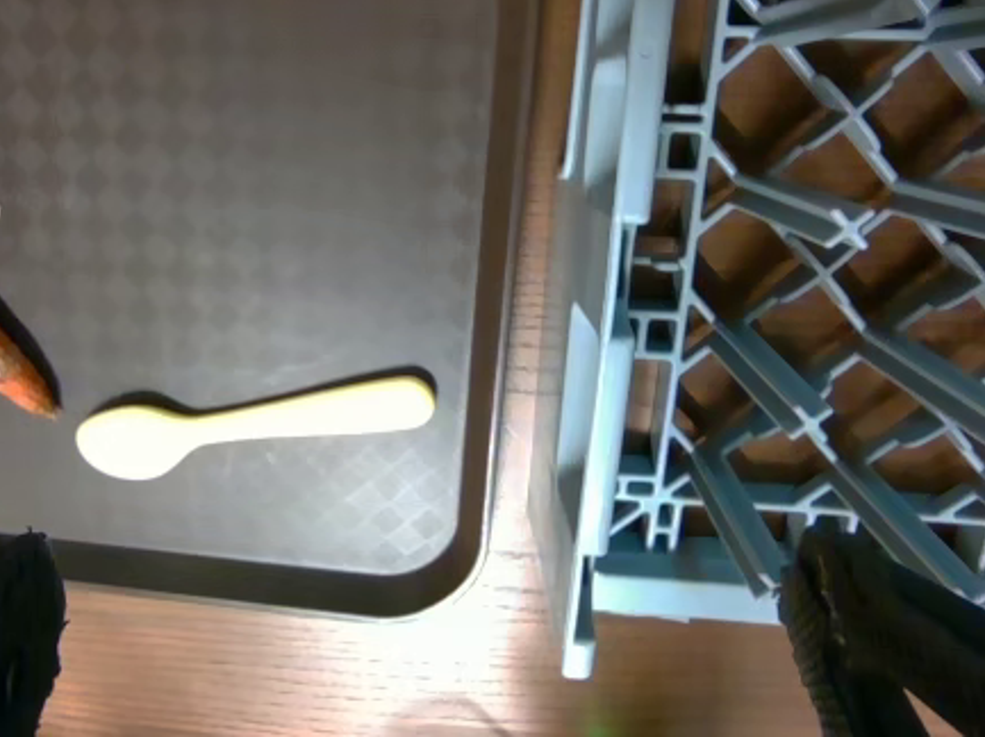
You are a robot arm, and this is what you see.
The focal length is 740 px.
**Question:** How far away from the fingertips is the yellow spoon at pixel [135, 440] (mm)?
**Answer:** The distance from the fingertips to the yellow spoon is 255 millimetres.

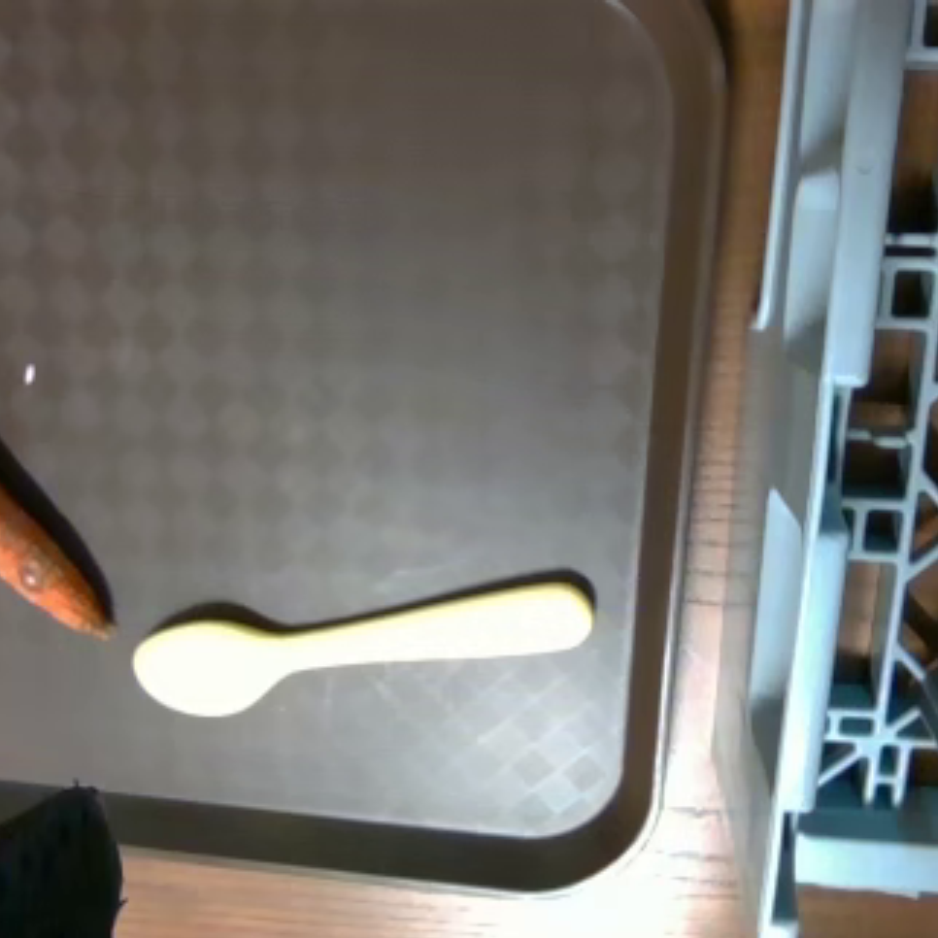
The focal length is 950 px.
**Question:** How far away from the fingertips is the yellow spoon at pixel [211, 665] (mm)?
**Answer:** The distance from the fingertips to the yellow spoon is 255 millimetres.

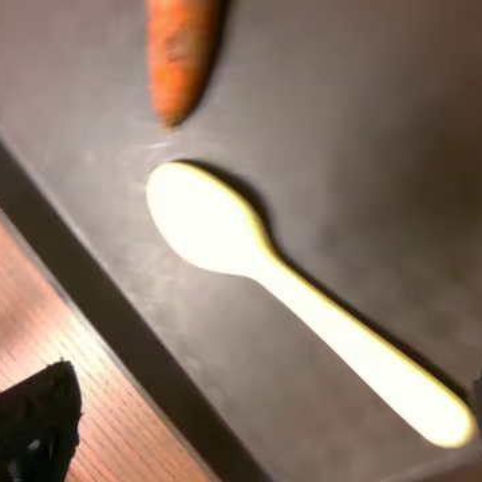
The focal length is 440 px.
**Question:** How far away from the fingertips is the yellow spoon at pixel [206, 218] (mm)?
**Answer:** The distance from the fingertips to the yellow spoon is 87 millimetres.

